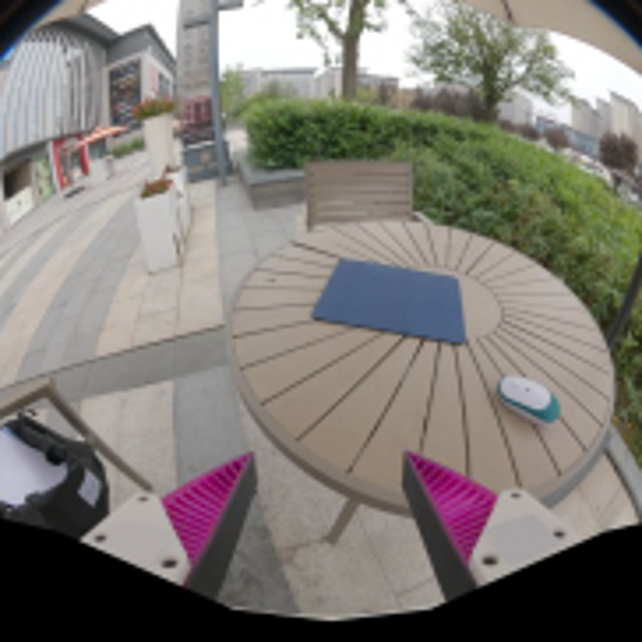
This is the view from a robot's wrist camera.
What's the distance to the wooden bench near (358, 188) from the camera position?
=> Estimated at 4.1 feet.
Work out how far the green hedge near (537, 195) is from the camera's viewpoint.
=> Close to 5.5 feet.
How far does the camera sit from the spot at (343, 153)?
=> The camera is 10.7 feet from the spot at (343, 153).
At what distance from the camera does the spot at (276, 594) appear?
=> The depth is 2.2 feet.
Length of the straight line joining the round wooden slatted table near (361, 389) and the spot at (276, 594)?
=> The distance is about 2.8 feet.
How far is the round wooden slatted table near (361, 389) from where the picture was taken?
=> Roughly 1.3 feet.
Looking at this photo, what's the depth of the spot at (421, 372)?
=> Approximately 1.4 feet.
